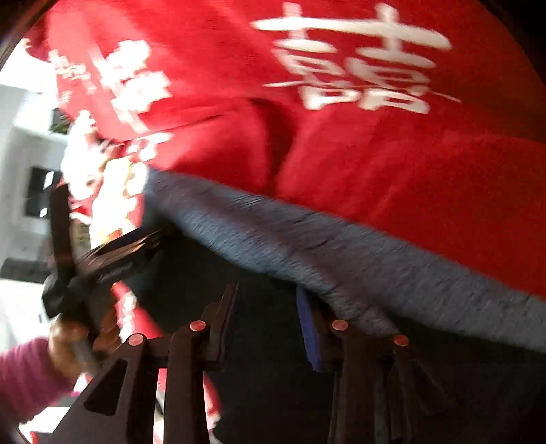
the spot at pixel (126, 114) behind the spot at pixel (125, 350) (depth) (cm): 21.3
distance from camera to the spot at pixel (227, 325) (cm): 8.6
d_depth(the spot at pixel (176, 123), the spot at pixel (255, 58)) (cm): 11.8
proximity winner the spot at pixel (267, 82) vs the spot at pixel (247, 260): spot at pixel (247, 260)
